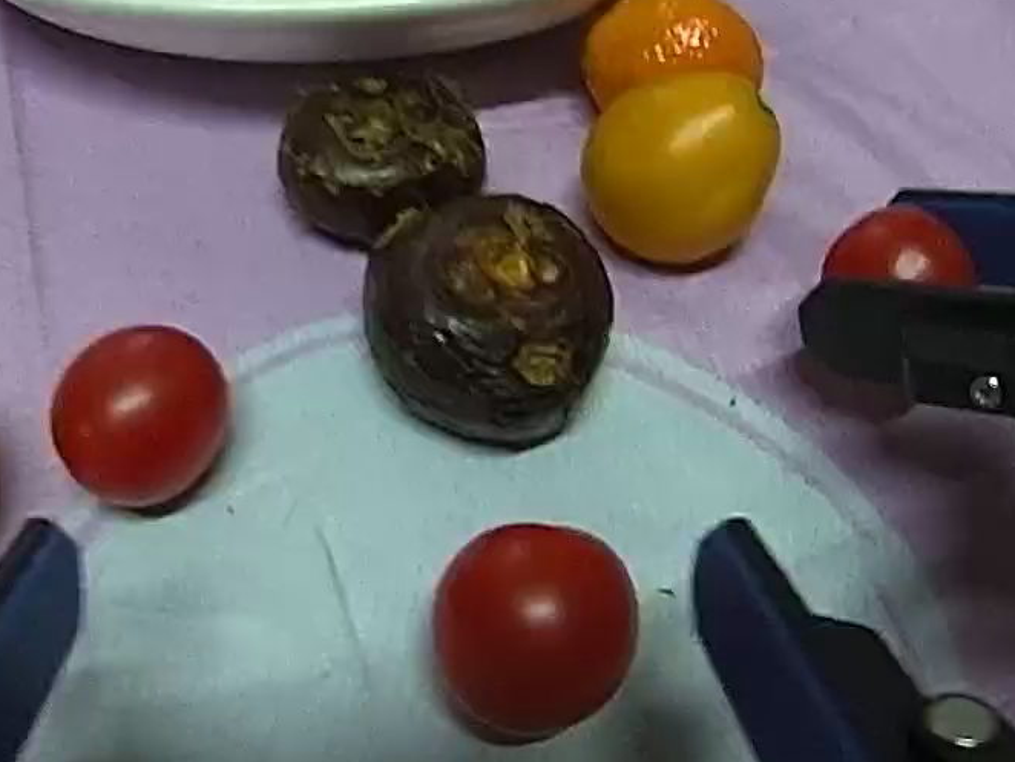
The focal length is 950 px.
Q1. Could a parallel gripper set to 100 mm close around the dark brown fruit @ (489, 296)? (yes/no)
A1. yes

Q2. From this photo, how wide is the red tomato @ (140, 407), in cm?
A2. roughly 3.0 cm

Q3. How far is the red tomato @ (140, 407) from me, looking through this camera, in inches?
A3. roughly 5.7 in

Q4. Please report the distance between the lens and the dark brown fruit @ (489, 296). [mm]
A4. roughly 156 mm

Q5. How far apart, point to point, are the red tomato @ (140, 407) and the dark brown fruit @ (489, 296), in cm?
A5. roughly 6.0 cm

